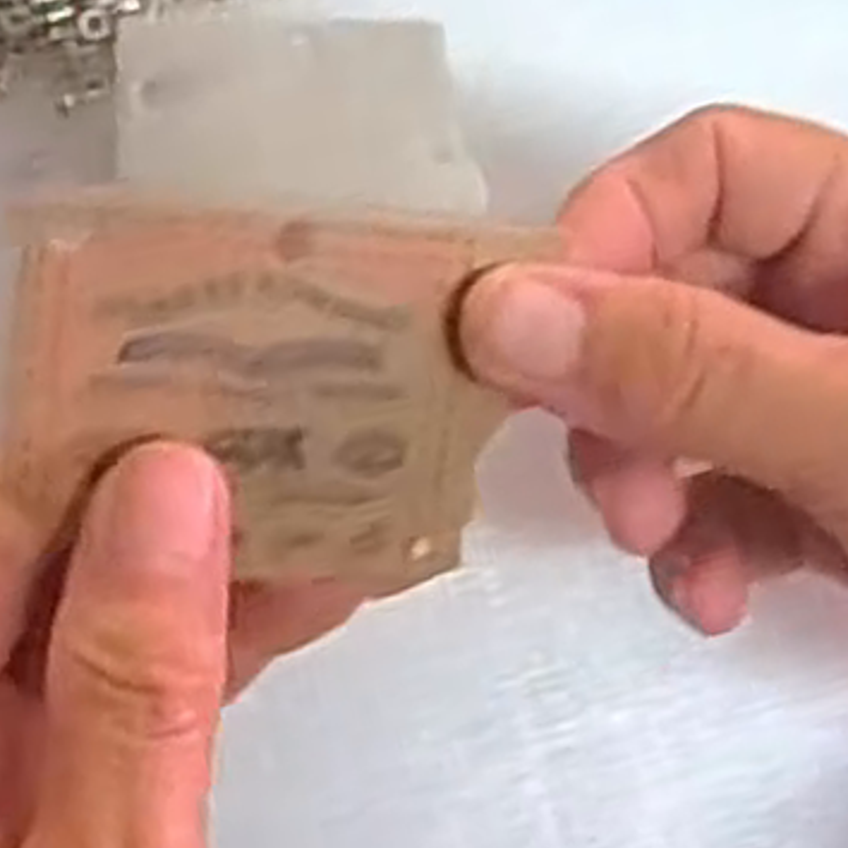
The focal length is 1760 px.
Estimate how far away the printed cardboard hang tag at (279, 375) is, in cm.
24.7
